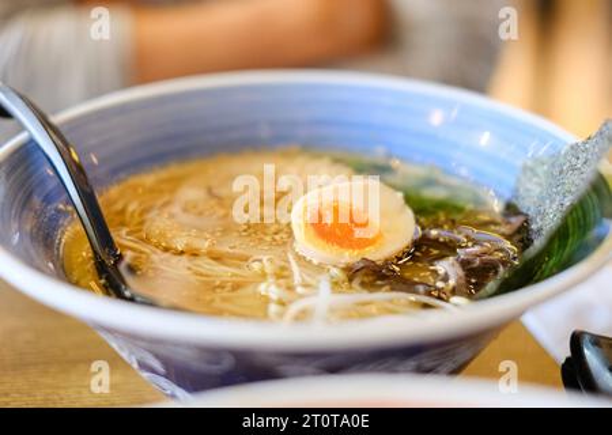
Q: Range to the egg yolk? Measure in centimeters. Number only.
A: 44
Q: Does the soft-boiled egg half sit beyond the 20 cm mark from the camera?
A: Yes
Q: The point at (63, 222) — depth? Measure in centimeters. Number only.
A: 43
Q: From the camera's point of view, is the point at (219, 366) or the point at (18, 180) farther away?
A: point at (18, 180)
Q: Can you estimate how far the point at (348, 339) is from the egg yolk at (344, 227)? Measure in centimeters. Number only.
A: 12
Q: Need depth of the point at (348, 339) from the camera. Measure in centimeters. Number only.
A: 32
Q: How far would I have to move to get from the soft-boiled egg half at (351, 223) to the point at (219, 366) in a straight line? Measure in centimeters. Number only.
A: 11
